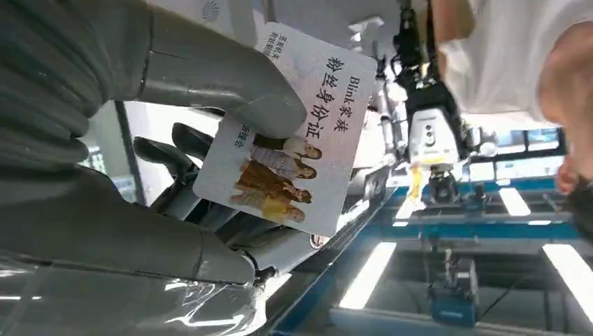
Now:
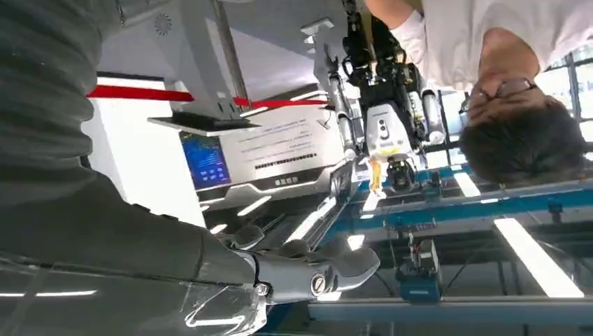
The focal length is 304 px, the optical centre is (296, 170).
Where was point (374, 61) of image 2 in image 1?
[426, 63]
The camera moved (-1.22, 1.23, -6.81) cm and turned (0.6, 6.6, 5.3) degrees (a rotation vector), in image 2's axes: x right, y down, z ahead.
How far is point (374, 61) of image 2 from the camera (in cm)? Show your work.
In image 1: (426, 63)
Lens distortion: small
Corrected for the turn = (426, 63) rotated by (-0.6, -6.6, -5.3) degrees = (376, 61)
Parallax in x = 376 − 374 = 2 px, too small to triangulate
Depth by eye ≈ 242.2 cm
